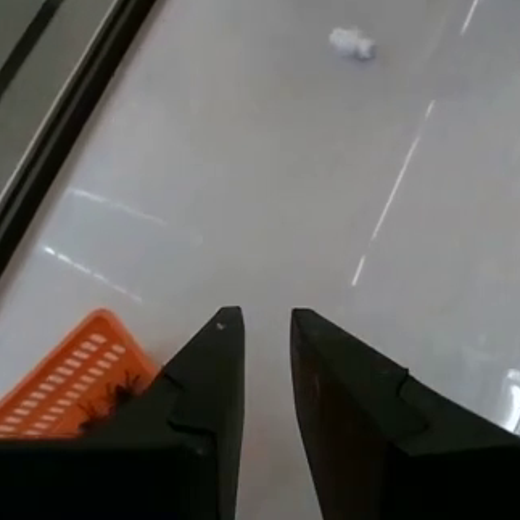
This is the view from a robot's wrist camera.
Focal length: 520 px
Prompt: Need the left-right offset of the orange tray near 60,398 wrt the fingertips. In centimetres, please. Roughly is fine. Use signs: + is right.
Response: -11

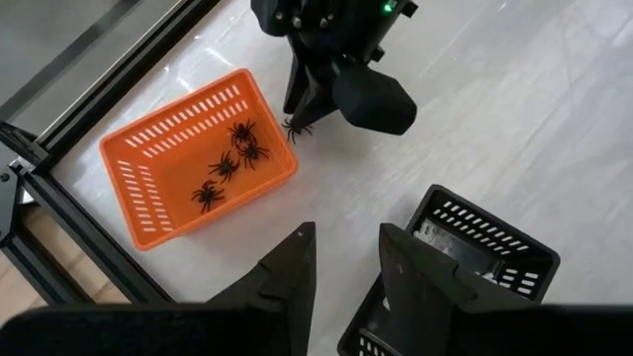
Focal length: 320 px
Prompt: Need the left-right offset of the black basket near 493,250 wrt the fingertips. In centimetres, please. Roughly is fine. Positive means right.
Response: 15

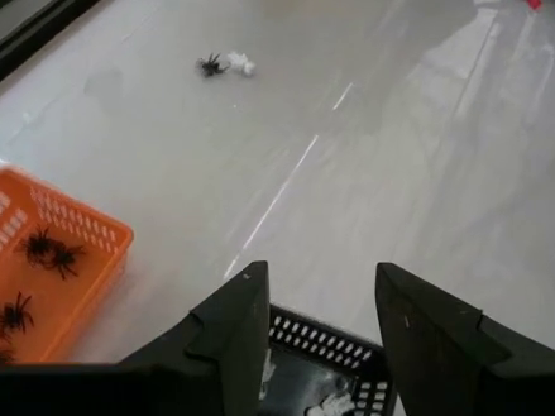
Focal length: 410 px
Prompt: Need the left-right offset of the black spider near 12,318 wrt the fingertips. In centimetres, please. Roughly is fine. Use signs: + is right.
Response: -21

